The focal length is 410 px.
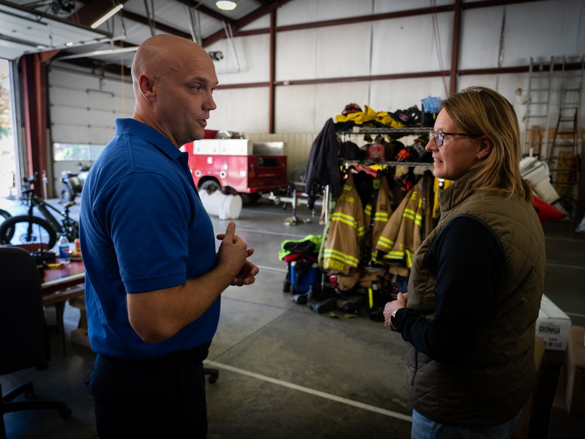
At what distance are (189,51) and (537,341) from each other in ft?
9.30

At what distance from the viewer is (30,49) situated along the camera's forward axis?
399 inches

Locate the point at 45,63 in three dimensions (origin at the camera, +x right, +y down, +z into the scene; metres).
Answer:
(-7.80, -4.93, 13.06)

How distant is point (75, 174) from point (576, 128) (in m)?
15.4

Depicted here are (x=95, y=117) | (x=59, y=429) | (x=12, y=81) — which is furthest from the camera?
(x=95, y=117)

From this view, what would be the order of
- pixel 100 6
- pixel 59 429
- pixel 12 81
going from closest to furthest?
pixel 59 429 < pixel 100 6 < pixel 12 81

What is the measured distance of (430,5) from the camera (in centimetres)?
1274

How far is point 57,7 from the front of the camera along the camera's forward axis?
8724mm

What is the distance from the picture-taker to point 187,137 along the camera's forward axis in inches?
49.7

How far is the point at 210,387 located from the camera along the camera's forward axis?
3.18 meters

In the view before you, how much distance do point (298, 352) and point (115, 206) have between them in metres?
3.15

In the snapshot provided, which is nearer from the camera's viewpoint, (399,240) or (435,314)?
(435,314)

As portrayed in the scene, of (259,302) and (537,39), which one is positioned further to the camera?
(537,39)

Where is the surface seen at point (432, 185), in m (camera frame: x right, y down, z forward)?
(1.58, -0.39, 4.66)

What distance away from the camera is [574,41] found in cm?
1151

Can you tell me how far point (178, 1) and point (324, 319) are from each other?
40.6ft

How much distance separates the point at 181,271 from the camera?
986 mm

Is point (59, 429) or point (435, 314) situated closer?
point (435, 314)

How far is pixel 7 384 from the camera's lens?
124 inches

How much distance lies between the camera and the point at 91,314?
1.28m

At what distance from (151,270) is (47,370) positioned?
3.12 meters

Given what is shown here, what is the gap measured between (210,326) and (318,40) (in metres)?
14.9

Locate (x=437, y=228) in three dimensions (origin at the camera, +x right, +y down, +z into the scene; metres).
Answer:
(0.45, 0.03, 1.29)
